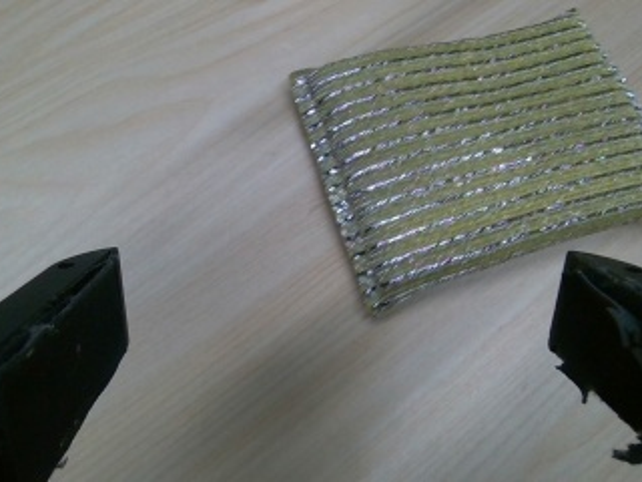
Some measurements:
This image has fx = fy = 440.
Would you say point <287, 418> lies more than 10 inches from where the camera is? No.
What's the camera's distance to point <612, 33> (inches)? 8 inches.
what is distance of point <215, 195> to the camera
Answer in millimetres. 156 millimetres.
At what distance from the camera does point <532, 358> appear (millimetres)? 155 millimetres.
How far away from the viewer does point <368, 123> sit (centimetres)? 16 centimetres.
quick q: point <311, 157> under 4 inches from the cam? No.
